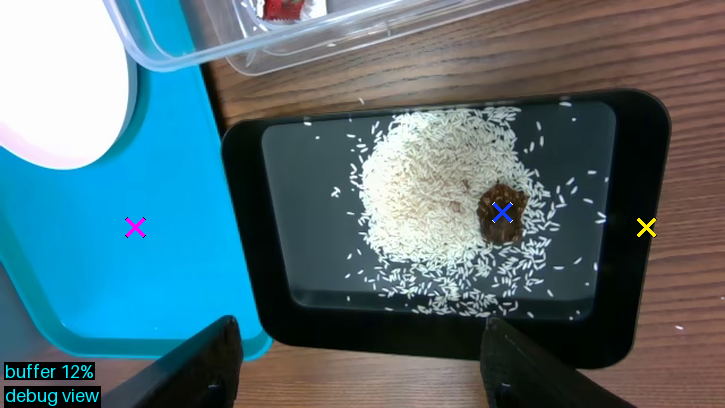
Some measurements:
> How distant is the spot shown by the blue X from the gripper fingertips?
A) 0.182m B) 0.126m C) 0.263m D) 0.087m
A)
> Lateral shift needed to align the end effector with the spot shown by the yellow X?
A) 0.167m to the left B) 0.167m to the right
B)
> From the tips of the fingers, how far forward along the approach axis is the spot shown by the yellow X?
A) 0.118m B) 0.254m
A)
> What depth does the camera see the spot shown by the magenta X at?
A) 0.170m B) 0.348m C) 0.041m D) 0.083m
B)
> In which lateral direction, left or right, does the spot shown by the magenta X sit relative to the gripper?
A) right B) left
B)
